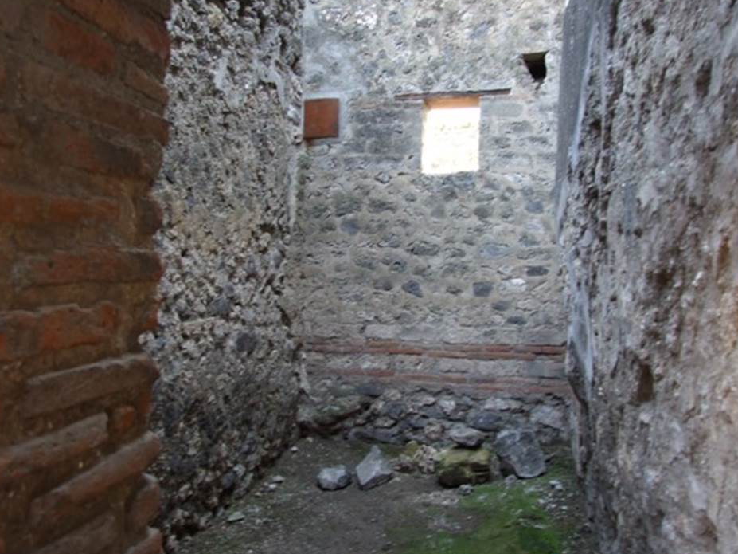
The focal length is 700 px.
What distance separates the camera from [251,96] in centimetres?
440

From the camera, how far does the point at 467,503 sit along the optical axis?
4.09 m

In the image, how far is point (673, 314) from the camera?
1.75 meters

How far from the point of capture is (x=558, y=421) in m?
4.85

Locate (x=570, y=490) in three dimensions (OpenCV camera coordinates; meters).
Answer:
(1.16, 1.23, 4.07)

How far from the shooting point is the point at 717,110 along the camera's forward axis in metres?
1.45

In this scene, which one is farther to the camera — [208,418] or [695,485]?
[208,418]

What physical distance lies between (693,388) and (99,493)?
1.26 meters

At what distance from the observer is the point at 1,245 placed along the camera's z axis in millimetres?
1083

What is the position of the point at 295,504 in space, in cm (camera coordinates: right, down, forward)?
(-44, 136, 421)

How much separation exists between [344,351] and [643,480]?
337 centimetres

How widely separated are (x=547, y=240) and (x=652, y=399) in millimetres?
3092

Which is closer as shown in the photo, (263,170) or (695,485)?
(695,485)

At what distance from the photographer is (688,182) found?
5.40 ft

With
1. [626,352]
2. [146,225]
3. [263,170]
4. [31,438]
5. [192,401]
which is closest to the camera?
[31,438]

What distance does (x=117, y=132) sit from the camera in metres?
1.36

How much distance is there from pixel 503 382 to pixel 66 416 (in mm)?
4073

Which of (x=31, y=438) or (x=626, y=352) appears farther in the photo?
(x=626, y=352)

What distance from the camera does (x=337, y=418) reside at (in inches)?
203

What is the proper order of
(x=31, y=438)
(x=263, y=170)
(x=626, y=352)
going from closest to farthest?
(x=31, y=438)
(x=626, y=352)
(x=263, y=170)

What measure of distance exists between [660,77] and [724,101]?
535mm

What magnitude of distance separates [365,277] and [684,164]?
3.67 meters

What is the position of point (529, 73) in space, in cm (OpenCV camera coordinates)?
(115, -146, 506)
